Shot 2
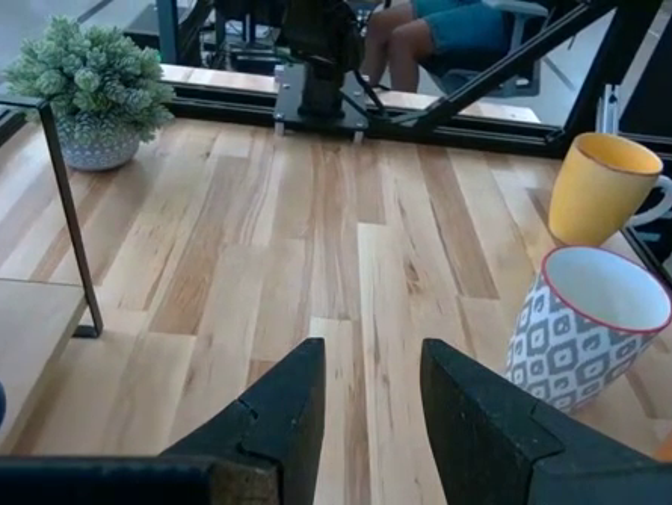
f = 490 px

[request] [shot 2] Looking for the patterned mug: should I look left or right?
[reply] Right
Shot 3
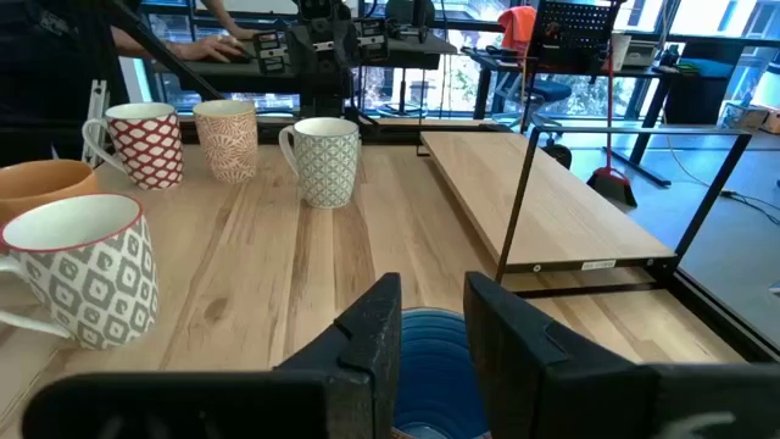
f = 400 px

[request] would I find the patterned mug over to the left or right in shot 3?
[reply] Left
